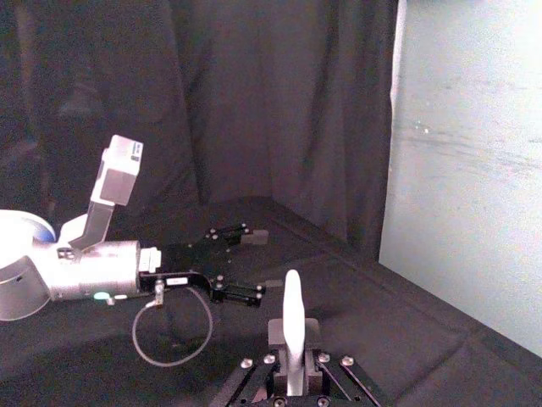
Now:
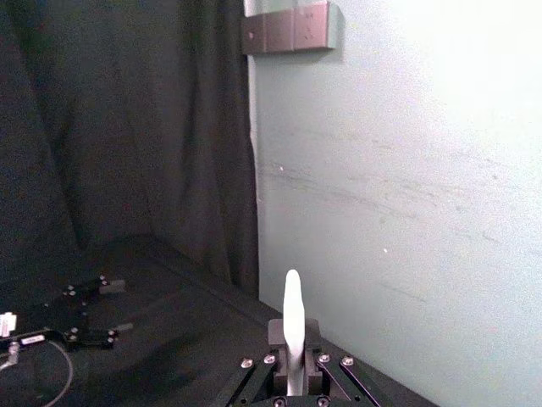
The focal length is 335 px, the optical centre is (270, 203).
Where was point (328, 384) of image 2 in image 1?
on the gripper
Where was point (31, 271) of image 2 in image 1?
[158, 220]
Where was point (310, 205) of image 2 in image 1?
[461, 175]
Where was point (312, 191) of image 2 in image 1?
[467, 157]
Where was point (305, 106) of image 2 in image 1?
[474, 48]
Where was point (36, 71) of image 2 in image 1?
[178, 10]
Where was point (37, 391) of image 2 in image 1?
[174, 339]
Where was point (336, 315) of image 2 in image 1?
[478, 311]
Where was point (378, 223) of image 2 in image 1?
out of view
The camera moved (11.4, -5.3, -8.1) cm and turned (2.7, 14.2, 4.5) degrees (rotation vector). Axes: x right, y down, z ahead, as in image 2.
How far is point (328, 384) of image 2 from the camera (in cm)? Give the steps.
Match in image 1: it moves with the camera, so can't triangulate
Depth by eye ~ 12.1 cm
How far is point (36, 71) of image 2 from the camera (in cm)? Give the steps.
Match in image 1: (178, 10)
Lens distortion: small
Without the rotation = (178, 10) rotated by (-2.7, -14.2, -4.5) degrees = (68, 22)
Parallax in y = 22 - 71 = -49 px
Pixels from centre = 22 - 203 = -181 px
Depth = (focal length * move down - pixels from centre * move ahead) / parallax = (335 * (-5.3) - (-181) * (-8.1)) / (-49) = (-1775.5 - 1466.1) / (-49) = -3241.6 / (-49) = 66.2 cm
